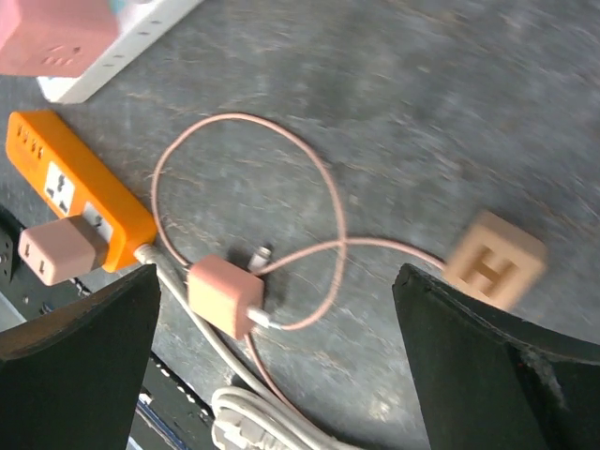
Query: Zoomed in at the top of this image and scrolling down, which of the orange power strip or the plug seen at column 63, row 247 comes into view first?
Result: The orange power strip.
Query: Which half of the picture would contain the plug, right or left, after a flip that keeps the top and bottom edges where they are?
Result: Right.
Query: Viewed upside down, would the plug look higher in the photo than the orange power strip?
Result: Yes.
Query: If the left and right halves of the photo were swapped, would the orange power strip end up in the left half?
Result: No.
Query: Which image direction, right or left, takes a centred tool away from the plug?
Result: Right.
